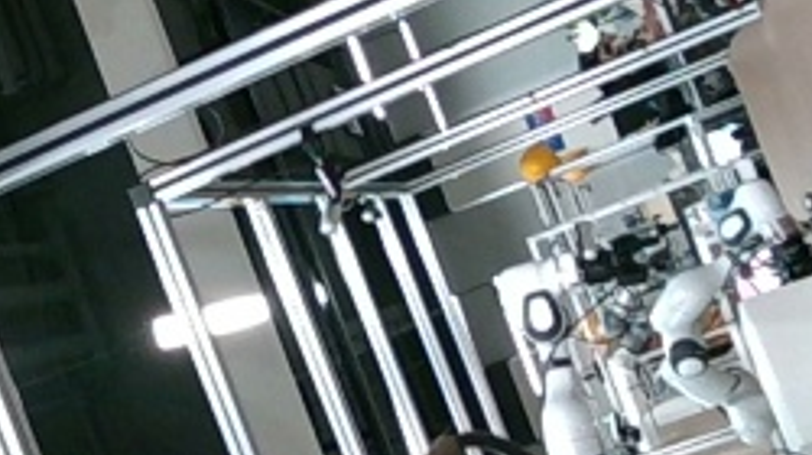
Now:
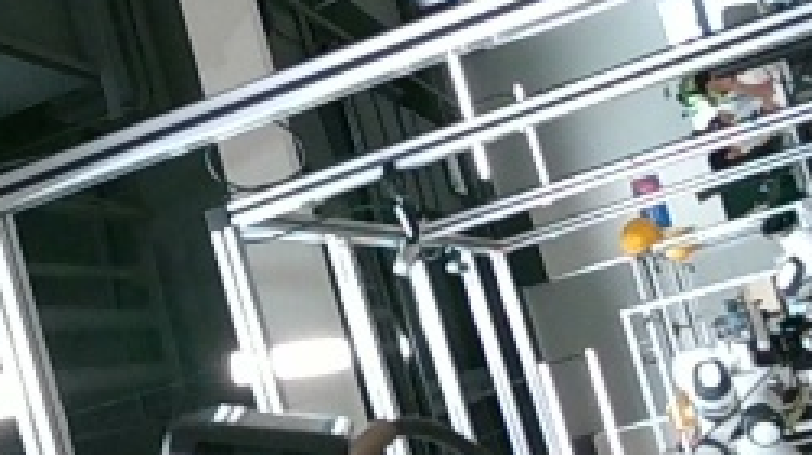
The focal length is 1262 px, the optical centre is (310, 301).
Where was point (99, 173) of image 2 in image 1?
[30, 172]
